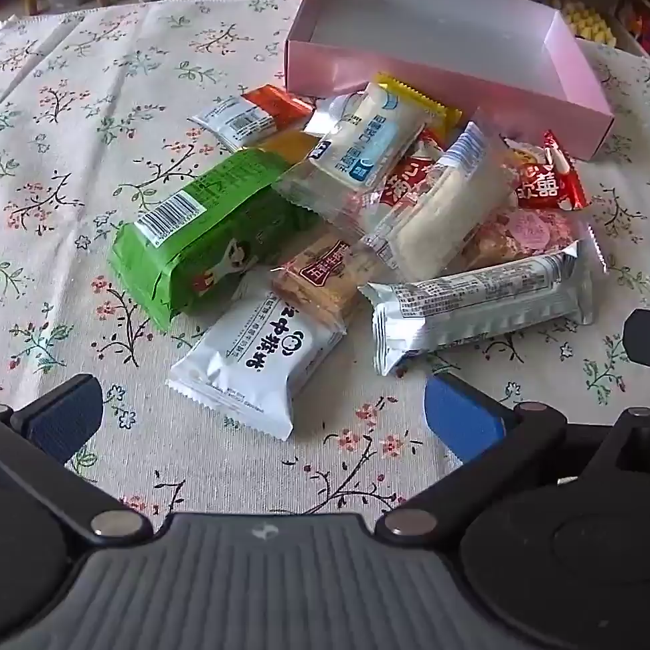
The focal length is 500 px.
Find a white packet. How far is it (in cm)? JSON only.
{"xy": [260, 361], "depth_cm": 22.1}
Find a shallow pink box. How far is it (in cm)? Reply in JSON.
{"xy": [442, 74], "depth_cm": 30.8}
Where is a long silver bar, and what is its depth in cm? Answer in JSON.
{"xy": [474, 305], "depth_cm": 21.9}
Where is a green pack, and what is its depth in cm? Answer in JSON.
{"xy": [201, 229], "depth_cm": 23.3}
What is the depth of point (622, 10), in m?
1.125
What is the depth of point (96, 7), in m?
1.148
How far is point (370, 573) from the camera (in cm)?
5.1
